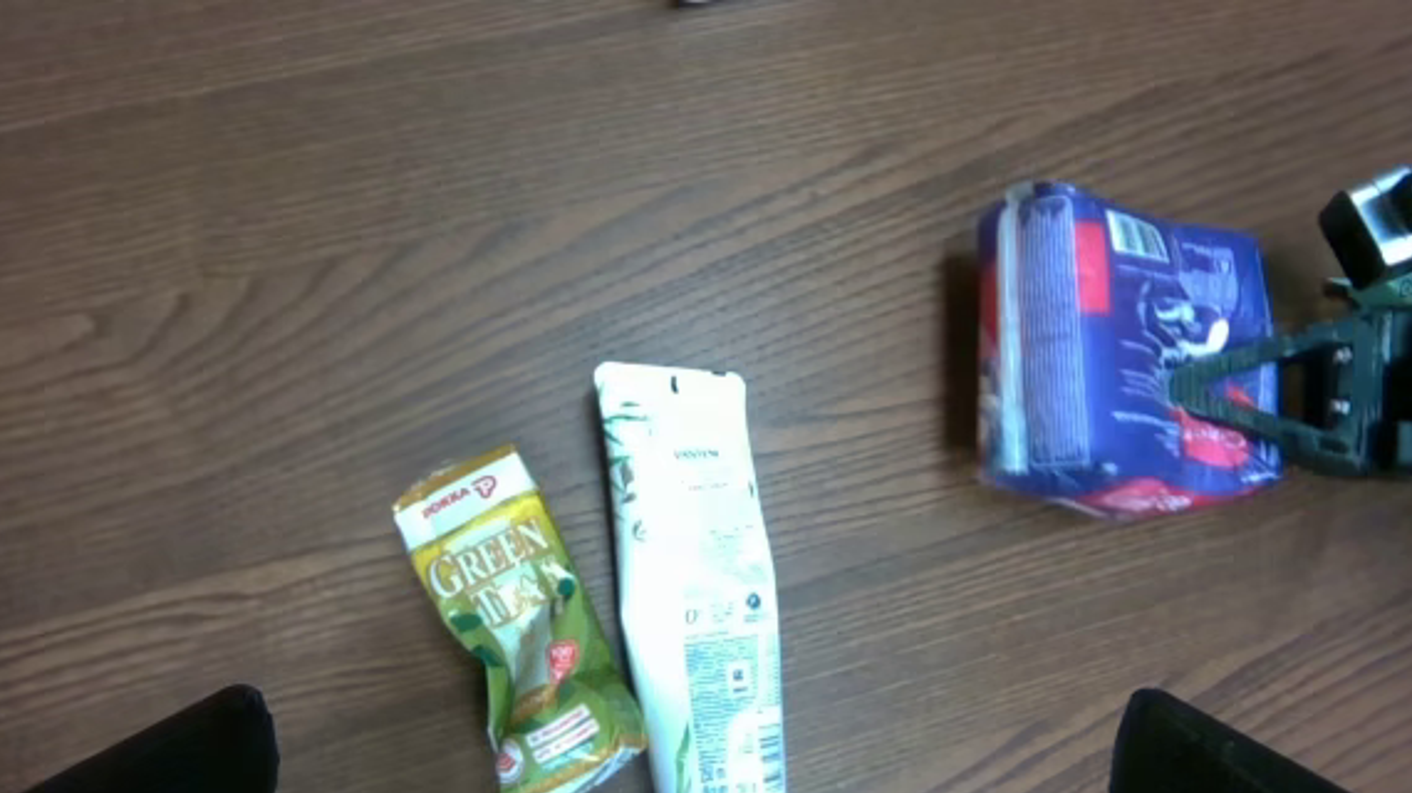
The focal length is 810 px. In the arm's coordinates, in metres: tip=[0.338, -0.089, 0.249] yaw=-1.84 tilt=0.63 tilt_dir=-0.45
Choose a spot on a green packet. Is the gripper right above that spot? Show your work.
Green packet: pixel (566, 729)
Where the gripper would land: (604, 628)
Gap right in the picture ≈ -0.013 m
Gap up in the picture ≈ -0.034 m
Picture right, in the arm's axes = (cos(yaw), sin(yaw)) = (cos(-1.84), sin(-1.84)) = (-0.266, -0.964)
Picture up, in the arm's axes = (-sin(yaw), cos(yaw)) = (0.964, -0.266)
Move = gap right * picture right + gap up * picture up = -0.013 * (-0.266, -0.964) + (-0.034) * (0.964, -0.266) = (-0.029, 0.022) m
Goal = tip + move = (0.338, -0.089) + (-0.029, 0.022) = (0.309, -0.067) m
Length of the move = sqrt((-0.029)^2 + 0.022^2) = 0.036 m
Lined up (within 0.02 m)? 0.036 >= 0.02, so no
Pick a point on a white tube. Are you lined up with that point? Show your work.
White tube: pixel (697, 586)
Where the gripper would land: (604, 628)
Gap right in the picture ≈ 0.036 m
Gap up in the picture ≈ 0.016 m
Picture right, in the arm's axes = (cos(yaw), sin(yaw)) = (cos(-1.84), sin(-1.84)) = (-0.266, -0.964)
Picture up, in the arm's axes = (-sin(yaw), cos(yaw)) = (0.964, -0.266)
Move = gap right * picture right + gap up * picture up = 0.036 * (-0.266, -0.964) + 0.016 * (0.964, -0.266) = (0.006, -0.039) m
Goal = tip + move = (0.338, -0.089) + (0.006, -0.039) = (0.344, -0.128) m
Length of the move = sqrt(0.006^2 + (-0.039)^2) = 0.039 m
Lined up (within 0.02 m)? 0.039 >= 0.02, so no
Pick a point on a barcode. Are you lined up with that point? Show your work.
Barcode: pixel (1133, 234)
Where the gripper would land: (604, 628)
Gap right in the picture ≈ 0.212 m
Gap up in the picture ≈ 0.161 m
Picture right, in the arm's axes = (cos(yaw), sin(yaw)) = (cos(-1.84), sin(-1.84)) = (-0.266, -0.964)
Picture up, in the arm's axes = (-sin(yaw), cos(yaw)) = (0.964, -0.266)
Move = gap right * picture right + gap up * picture up = 0.212 * (-0.266, -0.964) + 0.161 * (0.964, -0.266) = (0.099, -0.247) m
Goal = tip + move = (0.338, -0.089) + (0.099, -0.247) = (0.437, -0.336) m
Length of the move = sqrt(0.099^2 + (-0.247)^2) = 0.266 m
Lined up (within 0.02 m)? 0.266 >= 0.02, so no
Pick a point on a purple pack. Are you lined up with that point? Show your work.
Purple pack: pixel (1120, 293)
Where the gripper would land: (604, 628)
Gap right in the picture ≈ 0.203 m
Gap up in the picture ≈ 0.134 m
Picture right, in the arm's axes = (cos(yaw), sin(yaw)) = (cos(-1.84), sin(-1.84)) = (-0.266, -0.964)
Picture up, in the arm's axes = (-sin(yaw), cos(yaw)) = (0.964, -0.266)
Move = gap right * picture right + gap up * picture up = 0.203 * (-0.266, -0.964) + 0.134 * (0.964, -0.266) = (0.075, -0.231) m
Goal = tip + move = (0.338, -0.089) + (0.075, -0.231) = (0.413, -0.320) m
Length of the move = sqrt(0.075^2 + (-0.231)^2) = 0.243 m
Lined up (within 0.02 m)? 0.243 >= 0.02, so no
